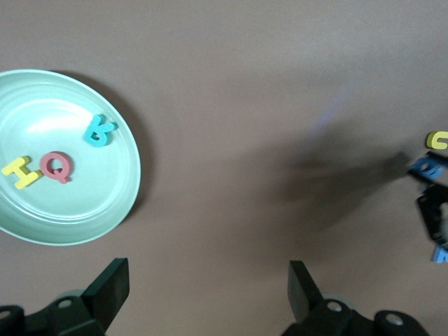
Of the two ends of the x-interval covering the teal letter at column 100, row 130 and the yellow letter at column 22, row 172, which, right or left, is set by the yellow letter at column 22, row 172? left
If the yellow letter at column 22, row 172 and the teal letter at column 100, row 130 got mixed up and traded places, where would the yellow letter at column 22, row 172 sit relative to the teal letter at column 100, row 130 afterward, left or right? right
